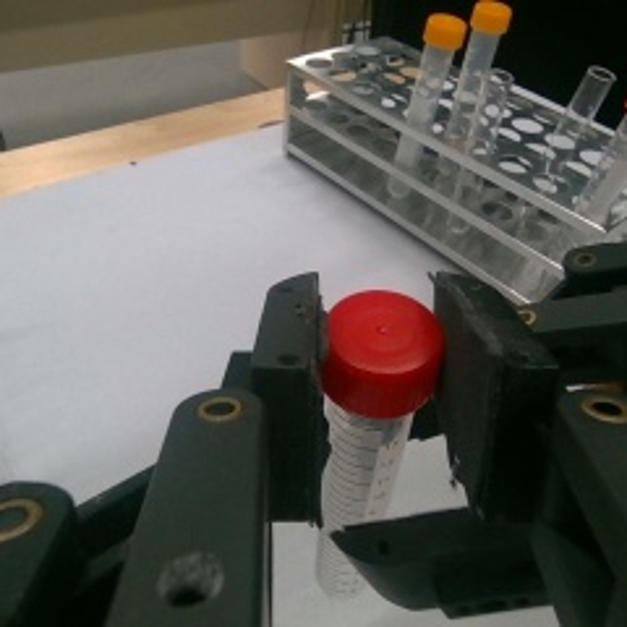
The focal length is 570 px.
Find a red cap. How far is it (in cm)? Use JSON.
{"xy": [382, 364], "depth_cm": 7.9}
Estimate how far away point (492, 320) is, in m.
0.085
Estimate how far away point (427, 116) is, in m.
0.329
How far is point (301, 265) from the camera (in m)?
0.344
